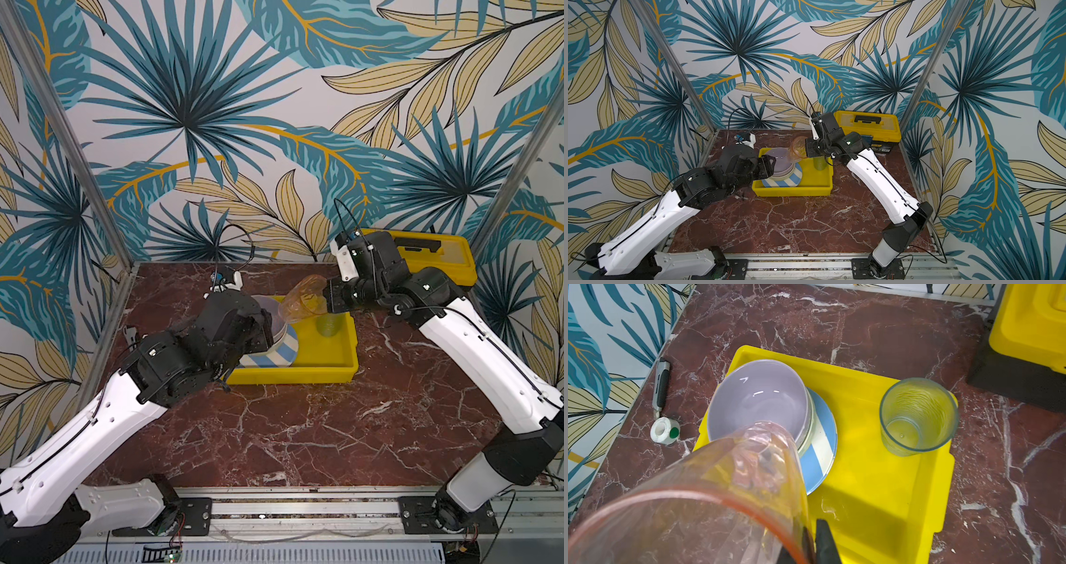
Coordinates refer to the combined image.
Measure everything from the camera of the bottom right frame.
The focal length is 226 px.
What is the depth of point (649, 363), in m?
0.666
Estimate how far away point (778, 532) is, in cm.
7.7
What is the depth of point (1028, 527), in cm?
31.6
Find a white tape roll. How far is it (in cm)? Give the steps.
Pixel: (664, 431)
Edge pixels: (651, 427), (679, 434)
Size in pixels = √((679 - 651)² + (434 - 427)²) = 29 px
Physical size ≈ 6.3 cm
Distance from the camera = focal length × physical size / size in pixels = 226 × 6.3 / 29 = 49.1 cm
